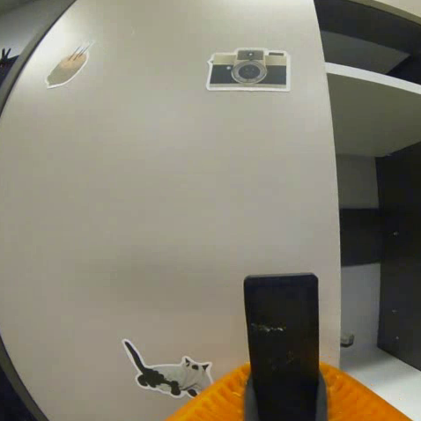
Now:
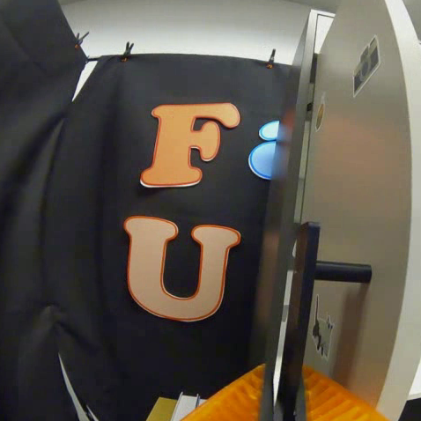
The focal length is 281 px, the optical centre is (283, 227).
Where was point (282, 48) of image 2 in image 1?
hidden
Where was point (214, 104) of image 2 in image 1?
hidden
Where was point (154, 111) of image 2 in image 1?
hidden
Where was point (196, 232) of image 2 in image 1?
hidden
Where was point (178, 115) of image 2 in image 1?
hidden
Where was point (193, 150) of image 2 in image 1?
hidden
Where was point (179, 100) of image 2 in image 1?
hidden
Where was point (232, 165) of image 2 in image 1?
hidden
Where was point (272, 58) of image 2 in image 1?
hidden
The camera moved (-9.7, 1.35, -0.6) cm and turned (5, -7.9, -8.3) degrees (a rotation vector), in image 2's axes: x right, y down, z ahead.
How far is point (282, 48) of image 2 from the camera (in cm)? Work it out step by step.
In image 1: hidden, so can't triangulate
Estimated depth ≈ 87.1 cm
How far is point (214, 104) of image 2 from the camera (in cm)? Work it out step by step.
In image 1: hidden, so can't triangulate
Estimated depth ≈ 77.5 cm
